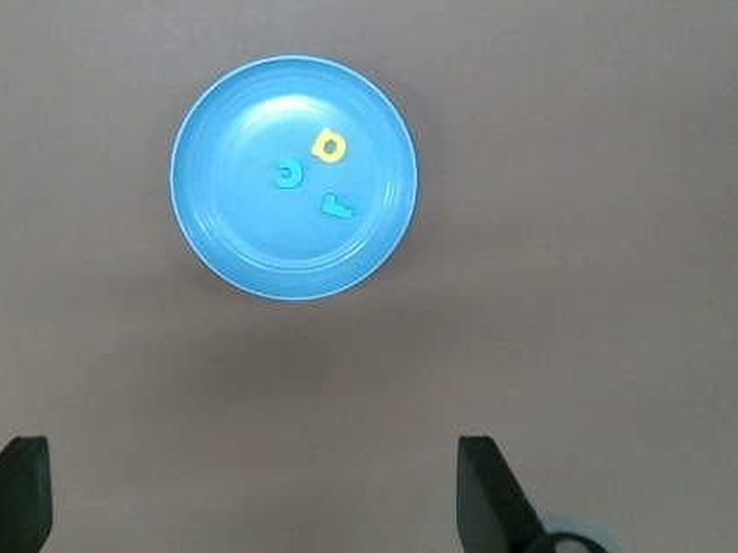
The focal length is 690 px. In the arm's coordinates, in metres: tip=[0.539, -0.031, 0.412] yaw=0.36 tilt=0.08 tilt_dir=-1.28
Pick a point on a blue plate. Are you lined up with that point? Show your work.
Blue plate: pixel (291, 159)
Where the gripper would land: (290, 183)
Offset right in the picture ≈ 0.002 m
Offset up in the picture ≈ 0.020 m
Picture right, in the arm's axes = (cos(yaw), sin(yaw)) = (cos(0.36), sin(0.36)) = (0.936, 0.352)
Picture up, in the arm's axes = (-sin(yaw), cos(yaw)) = (-0.352, 0.936)
Move = offset right * picture right + offset up * picture up = 0.002 * (0.936, 0.352) + 0.020 * (-0.352, 0.936) = (-0.005, 0.019) m
Target = tip + move = (0.539, -0.031) + (-0.005, 0.019) = (0.534, -0.012) m
Distance to move = sqrt((-0.005)^2 + 0.019^2) = 0.01965 m
Lined up (within 0.02 m)? 0.01965 < 0.02, so yes
